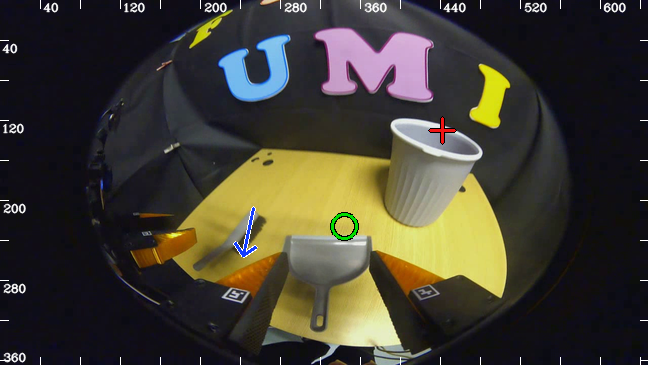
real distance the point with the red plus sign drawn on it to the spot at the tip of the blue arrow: 69 cm
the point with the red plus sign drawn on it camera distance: 35 cm
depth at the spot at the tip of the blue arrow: 36 cm
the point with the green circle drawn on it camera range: 43 cm
